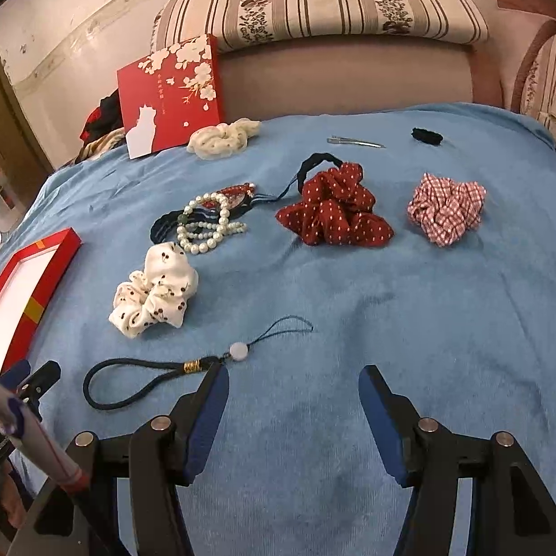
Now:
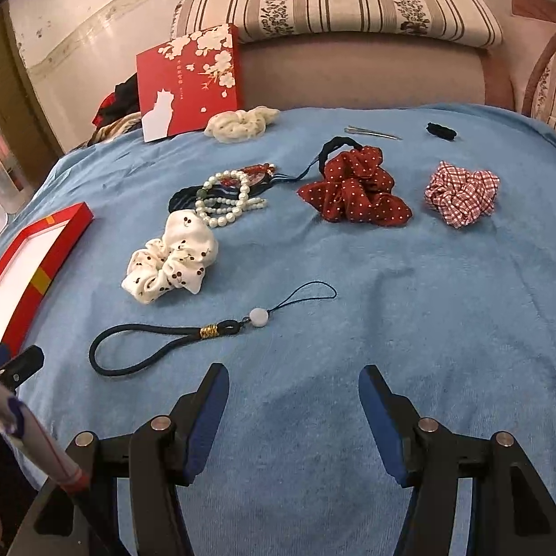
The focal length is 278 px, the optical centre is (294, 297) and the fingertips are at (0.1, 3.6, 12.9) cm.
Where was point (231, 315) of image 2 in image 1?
[212, 350]
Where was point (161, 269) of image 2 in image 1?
[144, 304]
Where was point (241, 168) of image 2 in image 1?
[221, 190]
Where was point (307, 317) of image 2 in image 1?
[287, 349]
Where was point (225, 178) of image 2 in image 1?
[206, 201]
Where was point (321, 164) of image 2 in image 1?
[299, 184]
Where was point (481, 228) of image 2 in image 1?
[467, 243]
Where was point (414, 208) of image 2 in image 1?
[397, 225]
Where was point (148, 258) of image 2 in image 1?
[131, 293]
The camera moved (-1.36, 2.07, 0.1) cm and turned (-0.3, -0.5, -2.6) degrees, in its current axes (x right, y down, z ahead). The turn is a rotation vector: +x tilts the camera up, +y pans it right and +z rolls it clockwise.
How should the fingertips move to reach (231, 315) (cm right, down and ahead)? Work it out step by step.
Same point in image 1: (212, 350)
Lens distortion: small
With the camera's turn undone = (212, 350) rotated by (0.3, 0.5, 2.6) degrees = (212, 345)
Shift in y = 345 − 315 = 30 px
Pixels from centre = 345 − 297 = 48 px
Depth = (focal length × move down − pixels from centre × move ahead) ÷ shift = (278 × 2.07 − 48 × 0.1) ÷ 30 = (575.46 − 4.8) ÷ 30 = 570.66 ÷ 30 = 19.0 cm
Right of the camera = (x − centre x) × depth ÷ focal length = (231 − 294) × 19.0 ÷ 278 = -4.3 cm
Down from the camera = (y − centre y) × depth ÷ focal length = (315 − 297) × 19.0 ÷ 278 = 1.2 cm
Offset = (right, down, depth) − fingertips = (-4.3, 1.2, 19.0) − (0.1, 3.6, 12.9) = (-4.4, -2.4, 6.1) cm
Between the fingers? no
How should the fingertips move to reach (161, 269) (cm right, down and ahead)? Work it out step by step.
Same point in image 1: (144, 304)
Lens distortion: too large to triangulate
Depth ≈ 20.6 cm
Right of the camera ≈ -10.8 cm
Down from the camera ≈ -2.3 cm
Offset = (right, down, depth) − fingertips = (-10.8, -2.3, 20.6) − (0.1, 3.6, 12.9) = (-10.9, -5.9, 7.7) cm
Between the fingers? no
